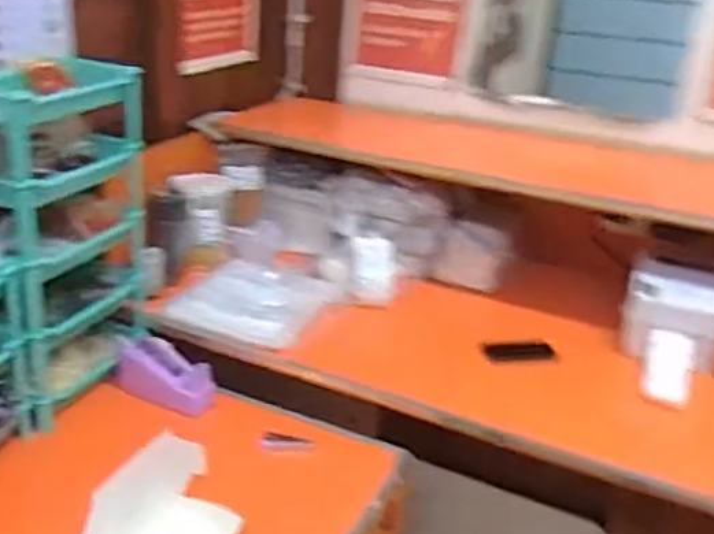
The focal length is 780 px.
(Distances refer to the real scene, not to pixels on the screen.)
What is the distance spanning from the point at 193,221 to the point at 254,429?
54.7 cm

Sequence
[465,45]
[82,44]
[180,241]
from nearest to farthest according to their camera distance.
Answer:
[82,44] < [180,241] < [465,45]

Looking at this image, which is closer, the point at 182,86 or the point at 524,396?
the point at 524,396

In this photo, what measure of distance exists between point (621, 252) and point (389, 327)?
0.571 m

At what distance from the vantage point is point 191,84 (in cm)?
178.0

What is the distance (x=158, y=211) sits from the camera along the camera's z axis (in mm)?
1701

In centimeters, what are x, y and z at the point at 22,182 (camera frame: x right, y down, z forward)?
(-52.2, -13.2, 118.8)

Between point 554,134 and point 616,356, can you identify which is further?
point 554,134

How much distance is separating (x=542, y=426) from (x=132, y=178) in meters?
0.909

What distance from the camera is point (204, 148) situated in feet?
5.978

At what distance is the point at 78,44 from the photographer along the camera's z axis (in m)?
1.488

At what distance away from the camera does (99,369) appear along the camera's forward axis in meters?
1.447

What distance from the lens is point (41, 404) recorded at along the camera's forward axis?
4.286 feet

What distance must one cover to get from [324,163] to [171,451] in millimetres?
948

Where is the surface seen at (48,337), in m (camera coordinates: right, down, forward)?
(-0.533, 0.122, 1.322)

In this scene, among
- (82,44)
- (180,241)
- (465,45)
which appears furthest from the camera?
(465,45)

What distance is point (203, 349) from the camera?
1.513m

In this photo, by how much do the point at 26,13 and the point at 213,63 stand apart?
543 mm

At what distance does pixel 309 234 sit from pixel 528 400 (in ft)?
2.092

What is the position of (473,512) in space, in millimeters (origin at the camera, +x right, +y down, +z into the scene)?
(288, 612, 1965)

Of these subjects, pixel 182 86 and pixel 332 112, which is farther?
pixel 332 112

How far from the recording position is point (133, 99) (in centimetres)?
136.4

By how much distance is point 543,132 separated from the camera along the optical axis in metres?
2.003
